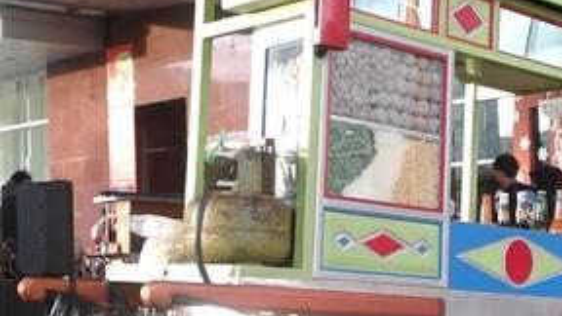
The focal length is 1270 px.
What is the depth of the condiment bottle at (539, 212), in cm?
462.5
